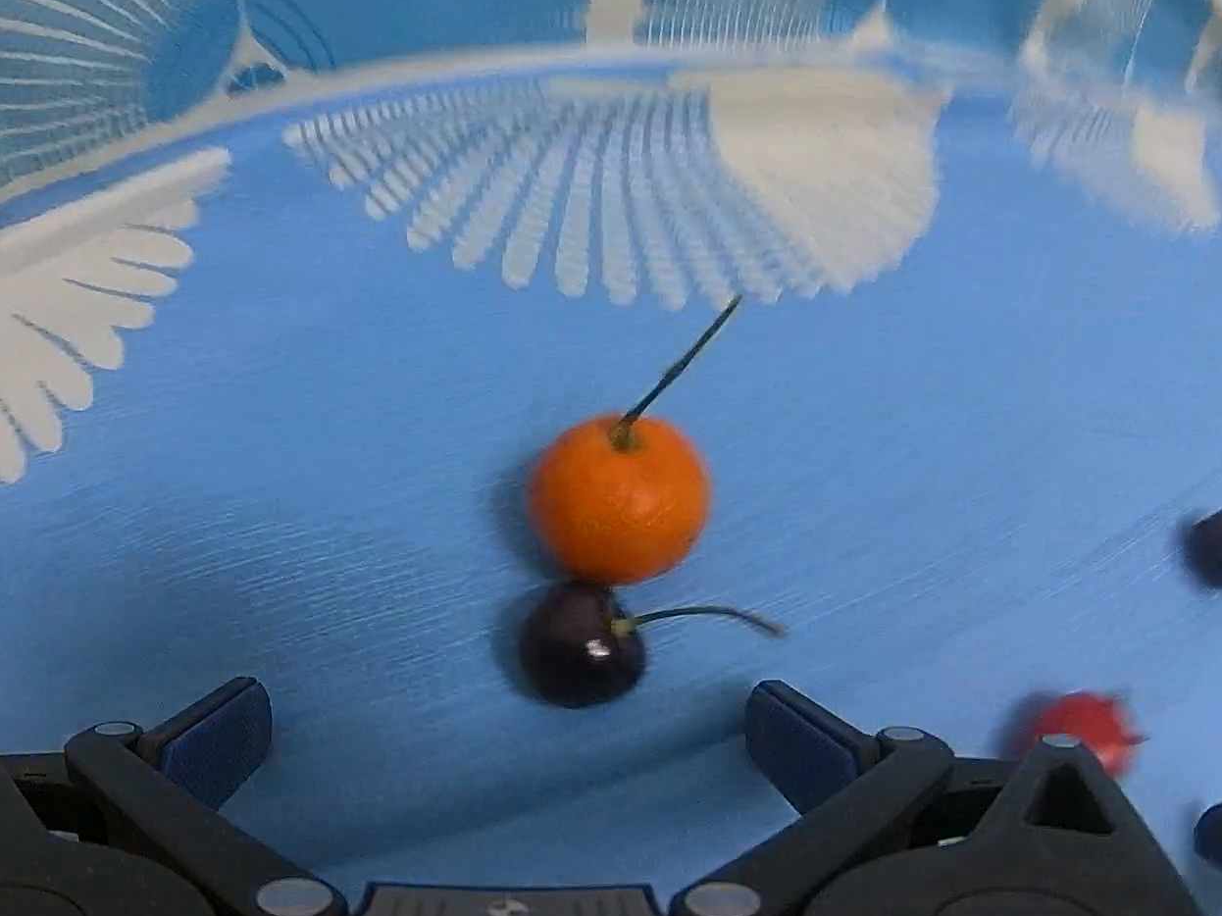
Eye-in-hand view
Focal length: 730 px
- Suppose the frame gets spun around a half turn. Would the dark cherry near (584, 653) then be to the left or right of the red fruit near (1085, 715)?
= right
- In image coordinates where y increases downward, which object has the bigger y value: the small orange fruit near (617, 498) or the red fruit near (1085, 715)?
= the red fruit
- Someone told to hand over the right one of the dark cherry near (584, 653) and the red fruit near (1085, 715), as seen in this photo, gives the dark cherry near (584, 653). Was that wrong?
= yes
